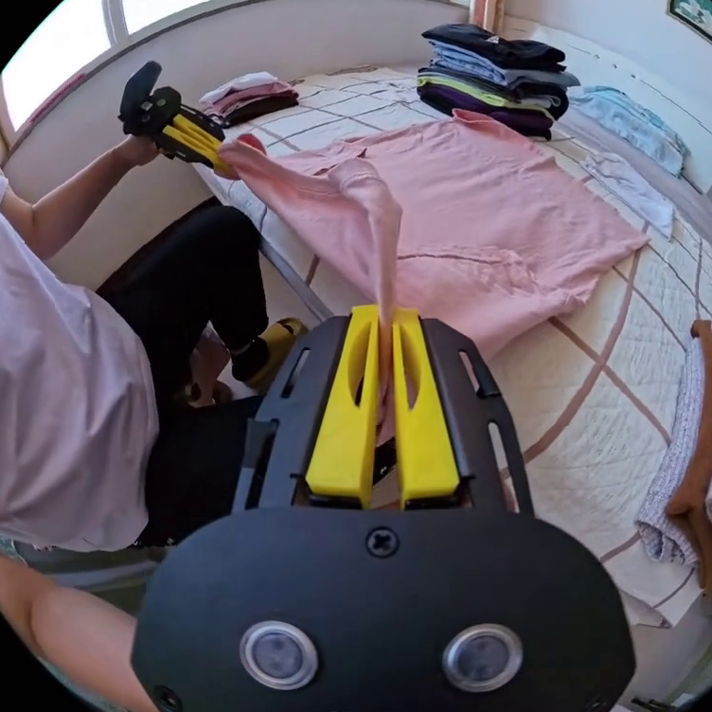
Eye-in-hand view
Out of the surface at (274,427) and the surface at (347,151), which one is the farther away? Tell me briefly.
Probably the surface at (347,151).
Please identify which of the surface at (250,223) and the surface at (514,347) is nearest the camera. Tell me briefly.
I'd say the surface at (514,347).
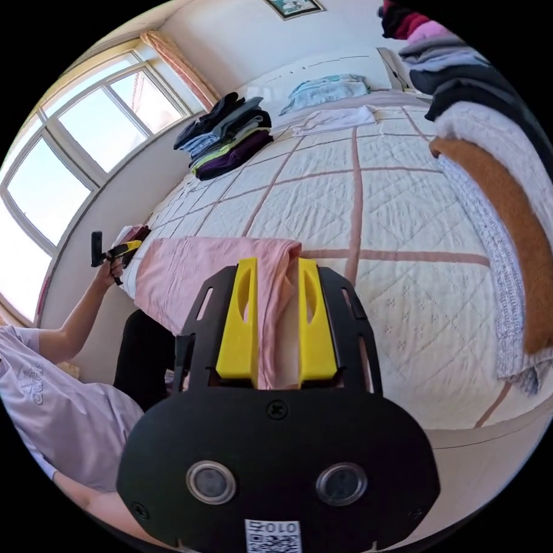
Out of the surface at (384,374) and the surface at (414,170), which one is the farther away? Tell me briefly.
Probably the surface at (414,170).
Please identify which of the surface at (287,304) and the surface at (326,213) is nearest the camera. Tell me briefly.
I'd say the surface at (287,304).
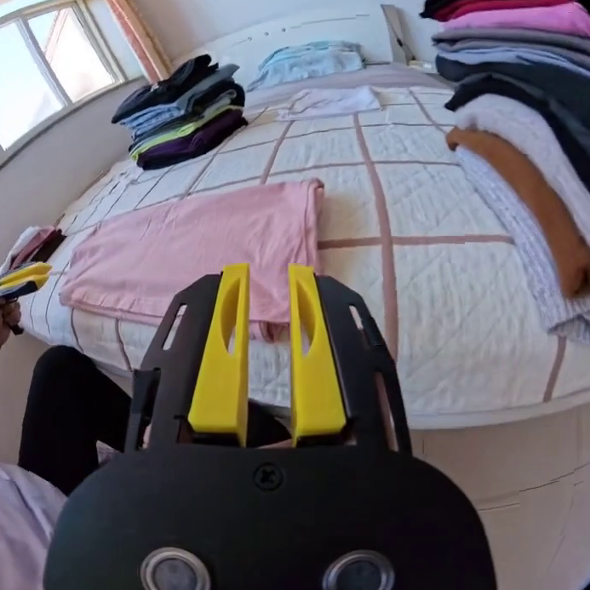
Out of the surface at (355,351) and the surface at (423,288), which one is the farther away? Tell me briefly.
Probably the surface at (423,288).
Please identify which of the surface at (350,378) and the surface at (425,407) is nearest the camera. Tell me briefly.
I'd say the surface at (350,378).
